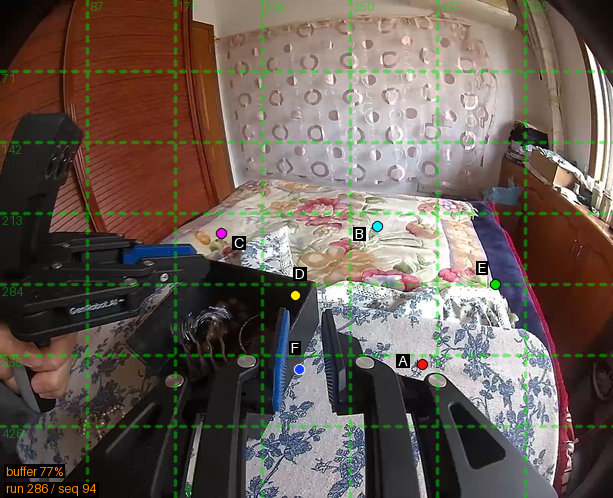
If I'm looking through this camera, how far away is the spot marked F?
7.4 inches
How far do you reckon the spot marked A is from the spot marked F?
4.2 inches
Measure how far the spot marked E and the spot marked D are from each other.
29.0 inches
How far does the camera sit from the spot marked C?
36.8 inches
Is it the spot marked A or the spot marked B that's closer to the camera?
the spot marked A
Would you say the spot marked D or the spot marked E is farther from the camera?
the spot marked E
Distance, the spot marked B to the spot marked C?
25.6 inches
